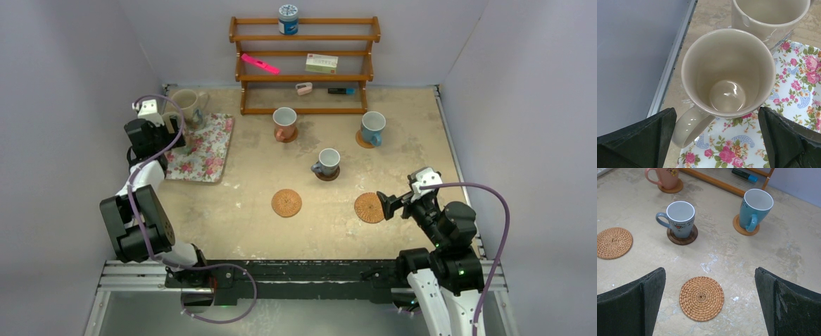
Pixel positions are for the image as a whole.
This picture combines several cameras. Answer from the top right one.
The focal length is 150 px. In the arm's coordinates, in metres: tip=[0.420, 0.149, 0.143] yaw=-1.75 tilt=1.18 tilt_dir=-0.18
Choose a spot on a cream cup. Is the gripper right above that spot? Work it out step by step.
Cream cup: pixel (729, 73)
Where the gripper would land: (717, 110)
Offset right in the picture: about 0.015 m
Offset up in the picture: about 0.073 m
Picture right, in the arm's axes = (cos(yaw), sin(yaw)) = (cos(-1.75), sin(-1.75)) = (-0.178, -0.984)
Picture up, in the arm's axes = (-sin(yaw), cos(yaw)) = (0.984, -0.178)
Move = offset right * picture right + offset up * picture up = 0.015 * (-0.178, -0.984) + 0.073 * (0.984, -0.178) = (0.069, -0.028) m
New position = tip + move = (0.420, 0.149) + (0.069, -0.028) = (0.489, 0.121) m
Length of the move = sqrt(0.069^2 + (-0.028)^2) = 0.074 m
Lined up (within 0.02 m)? 0.074 >= 0.02, so no
